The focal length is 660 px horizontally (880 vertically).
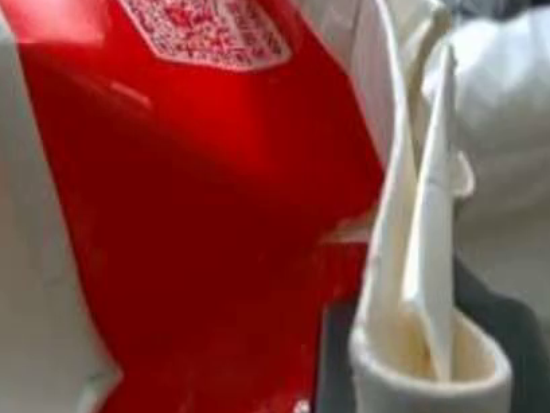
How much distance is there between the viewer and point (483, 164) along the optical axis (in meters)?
0.515

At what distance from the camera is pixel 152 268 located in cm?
18.9

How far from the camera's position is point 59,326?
0.188 meters

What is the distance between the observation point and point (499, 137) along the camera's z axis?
50.8 centimetres

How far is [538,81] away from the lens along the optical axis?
20.15 inches
